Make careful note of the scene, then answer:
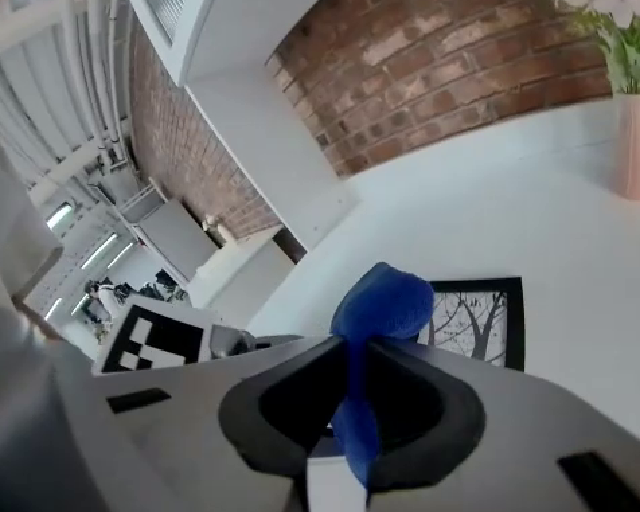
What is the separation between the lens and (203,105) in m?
0.362

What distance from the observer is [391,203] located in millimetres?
454

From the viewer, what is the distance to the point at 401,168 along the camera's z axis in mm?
449

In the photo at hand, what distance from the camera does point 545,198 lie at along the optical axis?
17.1cm

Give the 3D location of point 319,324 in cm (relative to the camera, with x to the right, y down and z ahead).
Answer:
(-0.3, 10.3, 30.3)

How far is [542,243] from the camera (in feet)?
0.474

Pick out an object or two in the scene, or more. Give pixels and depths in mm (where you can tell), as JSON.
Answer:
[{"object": "cloth", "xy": [381, 307], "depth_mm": 107}, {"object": "brick wall", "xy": [449, 35]}]

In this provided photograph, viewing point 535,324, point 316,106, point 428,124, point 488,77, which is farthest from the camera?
point 316,106

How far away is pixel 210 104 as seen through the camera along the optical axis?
0.370 m

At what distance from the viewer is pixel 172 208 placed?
208.4cm

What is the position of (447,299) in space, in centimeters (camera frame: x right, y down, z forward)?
(12.9, 4.7, 18.4)

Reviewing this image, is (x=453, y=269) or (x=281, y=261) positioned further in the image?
(x=281, y=261)

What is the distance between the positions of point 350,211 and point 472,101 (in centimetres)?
42.4

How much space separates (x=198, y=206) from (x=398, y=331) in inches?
92.21

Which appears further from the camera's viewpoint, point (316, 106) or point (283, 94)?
point (316, 106)

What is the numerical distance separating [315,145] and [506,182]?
1.624 feet

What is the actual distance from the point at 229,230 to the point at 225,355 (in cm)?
192.0

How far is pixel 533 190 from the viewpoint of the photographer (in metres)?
0.194
